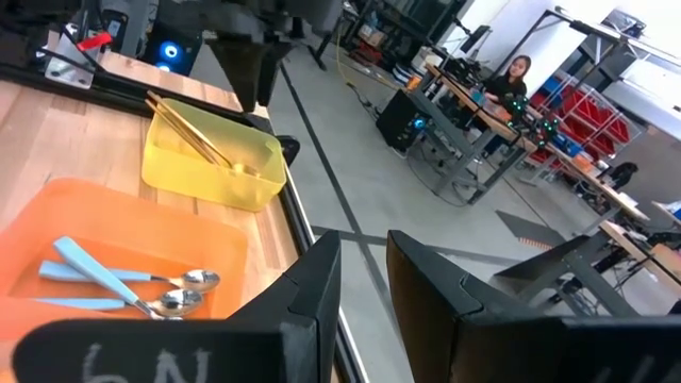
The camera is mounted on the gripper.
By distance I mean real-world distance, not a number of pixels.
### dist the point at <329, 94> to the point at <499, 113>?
180 centimetres

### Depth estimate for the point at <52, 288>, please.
30 centimetres

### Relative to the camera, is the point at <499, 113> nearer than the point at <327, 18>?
nope

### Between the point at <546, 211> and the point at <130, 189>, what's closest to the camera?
the point at <130, 189>

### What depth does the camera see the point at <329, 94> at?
393 centimetres

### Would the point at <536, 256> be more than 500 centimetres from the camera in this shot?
nope

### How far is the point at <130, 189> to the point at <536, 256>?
272 centimetres

